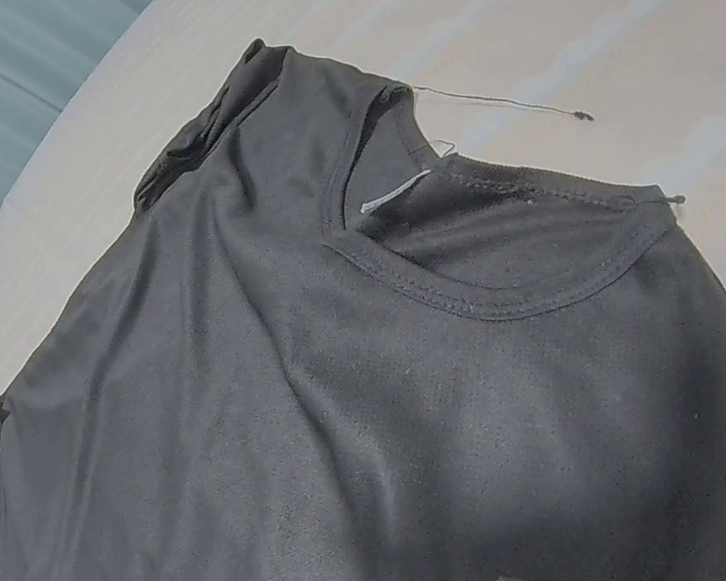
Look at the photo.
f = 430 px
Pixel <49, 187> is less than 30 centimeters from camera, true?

Nope.

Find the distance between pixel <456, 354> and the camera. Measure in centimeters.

15.1 centimeters.

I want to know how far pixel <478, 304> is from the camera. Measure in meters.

0.155 meters.

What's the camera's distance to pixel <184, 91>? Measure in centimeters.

41.9 centimeters.

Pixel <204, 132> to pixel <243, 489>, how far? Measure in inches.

10.2 inches.

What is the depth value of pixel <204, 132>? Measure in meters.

0.305 meters.

